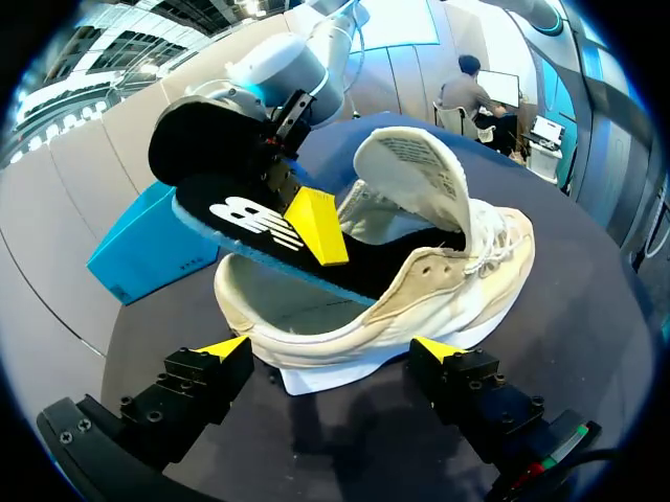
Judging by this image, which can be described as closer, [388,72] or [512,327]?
[512,327]

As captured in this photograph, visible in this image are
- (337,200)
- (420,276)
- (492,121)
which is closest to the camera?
(420,276)

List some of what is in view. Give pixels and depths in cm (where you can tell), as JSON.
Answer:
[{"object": "cream shoe", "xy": [439, 283], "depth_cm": 10.4}, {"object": "insole", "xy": [252, 224], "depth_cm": 9.7}, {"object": "tongue", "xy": [412, 167]}]

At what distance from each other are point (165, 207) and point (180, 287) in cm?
14.3

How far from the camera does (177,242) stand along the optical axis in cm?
28.7

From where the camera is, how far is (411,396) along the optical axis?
141mm

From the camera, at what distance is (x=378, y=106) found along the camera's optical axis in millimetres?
1719

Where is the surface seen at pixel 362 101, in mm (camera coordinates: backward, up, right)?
(-1697, 1449, 281)

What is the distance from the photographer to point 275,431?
5.59 inches

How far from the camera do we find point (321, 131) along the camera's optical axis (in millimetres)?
761

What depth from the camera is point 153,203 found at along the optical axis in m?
0.53

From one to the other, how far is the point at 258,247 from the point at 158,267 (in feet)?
1.15

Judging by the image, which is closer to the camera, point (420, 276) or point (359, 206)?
point (420, 276)

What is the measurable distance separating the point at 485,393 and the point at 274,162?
15.8 centimetres

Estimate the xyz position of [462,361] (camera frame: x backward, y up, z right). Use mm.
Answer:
(-65, -39, 48)

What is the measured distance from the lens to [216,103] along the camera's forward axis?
109 mm

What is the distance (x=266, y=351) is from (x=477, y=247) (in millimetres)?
138

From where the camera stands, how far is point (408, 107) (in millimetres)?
1696
